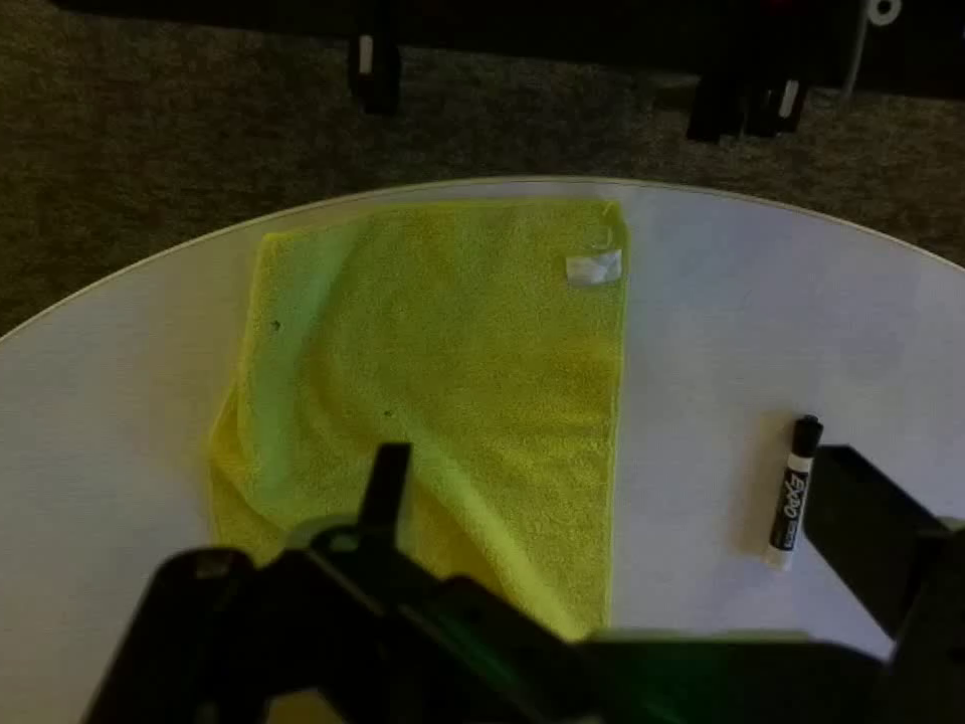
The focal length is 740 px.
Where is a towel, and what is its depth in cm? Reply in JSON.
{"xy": [432, 340], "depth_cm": 50.5}
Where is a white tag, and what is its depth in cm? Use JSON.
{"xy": [593, 269], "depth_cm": 48.5}
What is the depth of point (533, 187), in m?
0.47
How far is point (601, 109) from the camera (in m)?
1.18
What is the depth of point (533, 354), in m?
0.51
